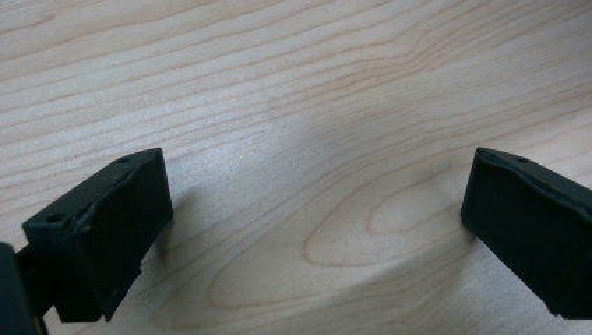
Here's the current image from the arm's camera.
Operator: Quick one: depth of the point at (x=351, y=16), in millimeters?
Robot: The depth is 132 mm.
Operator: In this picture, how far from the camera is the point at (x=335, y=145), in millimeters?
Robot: 108 mm or so.
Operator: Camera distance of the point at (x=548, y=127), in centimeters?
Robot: 11.2 cm from the camera.
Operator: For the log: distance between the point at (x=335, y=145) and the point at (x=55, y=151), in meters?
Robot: Approximately 0.099 m.
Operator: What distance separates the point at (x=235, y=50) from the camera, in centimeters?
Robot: That's 12.4 cm.
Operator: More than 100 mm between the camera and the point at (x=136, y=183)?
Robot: No
